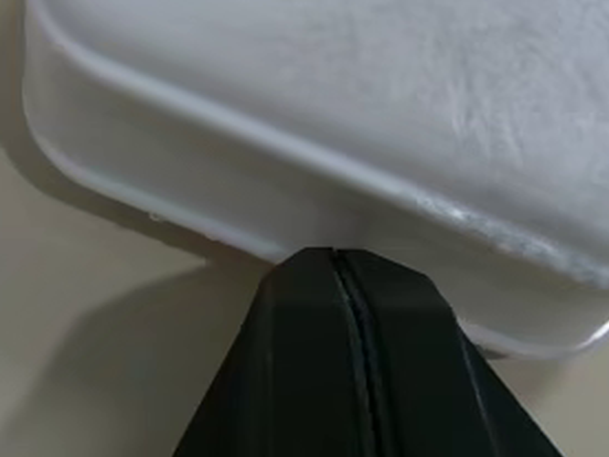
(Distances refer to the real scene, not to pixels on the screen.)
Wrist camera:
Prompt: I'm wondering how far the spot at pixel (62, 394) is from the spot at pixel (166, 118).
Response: 33 mm

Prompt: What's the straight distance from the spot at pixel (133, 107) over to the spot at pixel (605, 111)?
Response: 49 mm

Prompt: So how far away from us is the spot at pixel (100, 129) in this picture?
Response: 91 mm

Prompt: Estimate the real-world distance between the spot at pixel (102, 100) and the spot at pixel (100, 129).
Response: 5 mm

